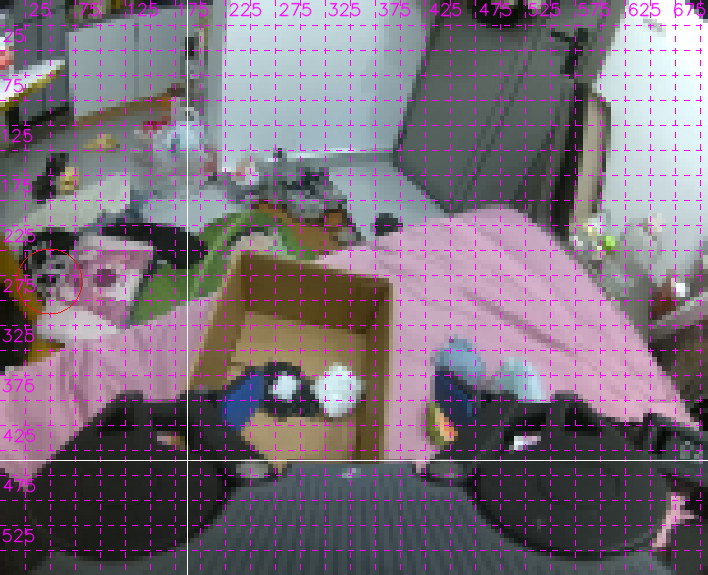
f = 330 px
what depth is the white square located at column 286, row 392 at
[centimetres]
Somewhere near 29.5 centimetres.
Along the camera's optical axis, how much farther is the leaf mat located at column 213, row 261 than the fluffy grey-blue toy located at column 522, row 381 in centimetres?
The leaf mat located at column 213, row 261 is 67.1 centimetres farther back.
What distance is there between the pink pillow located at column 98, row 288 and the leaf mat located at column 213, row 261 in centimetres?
Estimated: 37.5 centimetres.
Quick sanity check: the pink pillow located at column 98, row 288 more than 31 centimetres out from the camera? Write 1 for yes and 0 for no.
1
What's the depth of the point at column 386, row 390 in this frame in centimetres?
Around 24.4 centimetres.
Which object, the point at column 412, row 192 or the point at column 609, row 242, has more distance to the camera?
The more distant is the point at column 412, row 192.
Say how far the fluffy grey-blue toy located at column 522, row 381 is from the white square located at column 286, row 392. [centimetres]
23.1 centimetres or so.
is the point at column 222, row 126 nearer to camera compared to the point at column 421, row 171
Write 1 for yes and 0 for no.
1
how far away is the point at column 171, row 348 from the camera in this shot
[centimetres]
The depth is 30.5 centimetres.
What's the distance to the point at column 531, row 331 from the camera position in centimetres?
About 41.7 centimetres.
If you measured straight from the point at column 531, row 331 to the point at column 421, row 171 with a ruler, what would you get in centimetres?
It comes to 126.3 centimetres.
